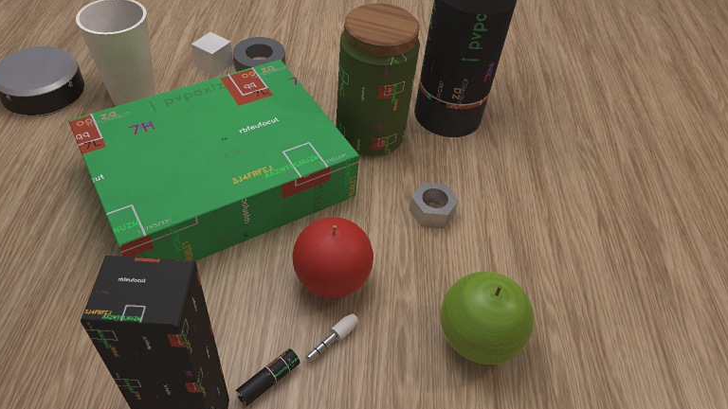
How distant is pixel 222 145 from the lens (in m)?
0.523

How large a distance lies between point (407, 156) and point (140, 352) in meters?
0.376

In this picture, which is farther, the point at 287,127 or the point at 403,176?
the point at 403,176

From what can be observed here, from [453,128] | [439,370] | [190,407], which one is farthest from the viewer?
[453,128]

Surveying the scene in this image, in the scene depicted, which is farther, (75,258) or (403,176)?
(403,176)

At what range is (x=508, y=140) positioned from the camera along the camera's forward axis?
25.21 inches

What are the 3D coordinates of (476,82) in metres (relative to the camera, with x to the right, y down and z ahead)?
(0.112, -0.122, 0.584)

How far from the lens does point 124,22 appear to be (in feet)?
1.973

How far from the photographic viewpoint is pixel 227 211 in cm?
48.4

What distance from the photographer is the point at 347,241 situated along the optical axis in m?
0.459

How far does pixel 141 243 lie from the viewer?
0.457m

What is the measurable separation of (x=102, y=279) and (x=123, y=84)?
1.214 feet

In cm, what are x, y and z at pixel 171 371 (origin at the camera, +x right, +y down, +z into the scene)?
(-10.2, 8.9, 31.0)

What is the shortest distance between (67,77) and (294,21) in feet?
0.953

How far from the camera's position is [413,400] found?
0.443m

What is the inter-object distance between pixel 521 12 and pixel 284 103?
16.72 inches

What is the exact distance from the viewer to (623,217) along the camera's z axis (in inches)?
22.80

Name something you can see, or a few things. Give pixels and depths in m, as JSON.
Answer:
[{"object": "box", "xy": [158, 342], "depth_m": 0.285}, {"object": "jar", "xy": [376, 77], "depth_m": 0.525}, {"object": "cup", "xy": [119, 48], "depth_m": 0.561}]
